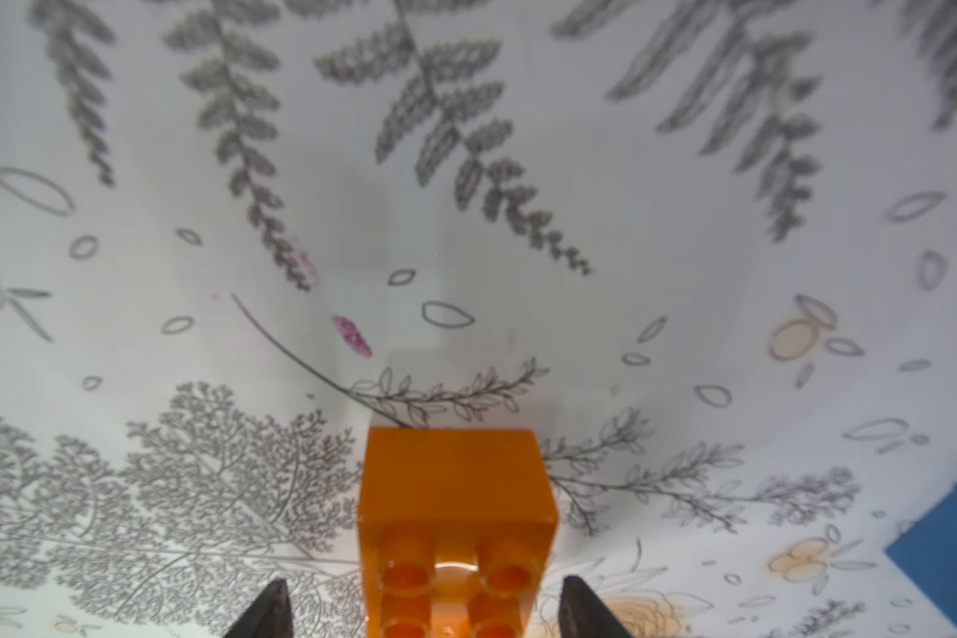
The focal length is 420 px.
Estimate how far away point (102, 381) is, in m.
0.07
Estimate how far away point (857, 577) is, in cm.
10.6
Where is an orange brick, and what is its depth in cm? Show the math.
Pixel: (457, 504)
Edge pixels: (361, 579), (542, 579)
Size in the image = 542 - 361 = 181 px
True size ≈ 3.0 cm
Depth = focal length × true size / size in the image = 420 × 3.0 / 181 = 7.0 cm
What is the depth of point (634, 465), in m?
0.08
